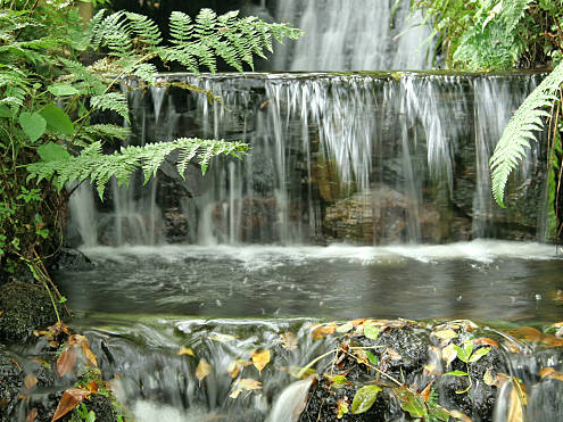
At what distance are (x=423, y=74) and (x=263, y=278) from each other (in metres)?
2.47

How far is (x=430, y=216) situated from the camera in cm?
559

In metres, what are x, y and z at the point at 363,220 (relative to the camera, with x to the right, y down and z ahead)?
(0.71, 0.08, 5.61)

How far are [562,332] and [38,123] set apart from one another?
2503 millimetres

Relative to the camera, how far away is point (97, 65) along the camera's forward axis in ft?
10.9

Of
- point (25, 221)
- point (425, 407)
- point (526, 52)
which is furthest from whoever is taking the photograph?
point (526, 52)

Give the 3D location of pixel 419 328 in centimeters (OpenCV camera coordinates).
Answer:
(62, 53, 290)

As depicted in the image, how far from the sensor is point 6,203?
122 inches

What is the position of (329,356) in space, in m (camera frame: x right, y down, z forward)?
(0.21, 0.63, 2.80)

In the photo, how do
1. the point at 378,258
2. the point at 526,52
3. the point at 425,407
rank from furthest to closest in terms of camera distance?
the point at 526,52, the point at 378,258, the point at 425,407

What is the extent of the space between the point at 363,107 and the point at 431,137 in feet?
2.13

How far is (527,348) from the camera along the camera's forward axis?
9.14 ft

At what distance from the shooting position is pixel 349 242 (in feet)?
18.4

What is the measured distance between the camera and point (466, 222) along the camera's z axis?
5559mm

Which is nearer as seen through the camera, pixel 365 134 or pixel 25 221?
pixel 25 221

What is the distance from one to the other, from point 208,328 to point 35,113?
1.24m

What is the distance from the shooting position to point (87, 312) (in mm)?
3402

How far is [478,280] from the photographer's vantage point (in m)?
4.24

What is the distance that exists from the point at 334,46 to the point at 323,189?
215 inches

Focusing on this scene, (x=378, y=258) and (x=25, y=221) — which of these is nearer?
(x=25, y=221)

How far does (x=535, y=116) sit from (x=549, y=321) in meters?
1.04

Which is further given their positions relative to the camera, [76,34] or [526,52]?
[526,52]

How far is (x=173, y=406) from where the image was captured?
2.82 metres
